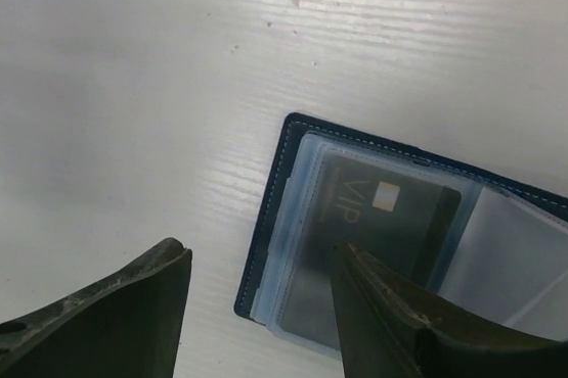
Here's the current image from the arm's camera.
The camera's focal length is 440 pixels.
Is the black VIP card at (379, 209) inside 10 cm of the manipulator's finger tips? Yes
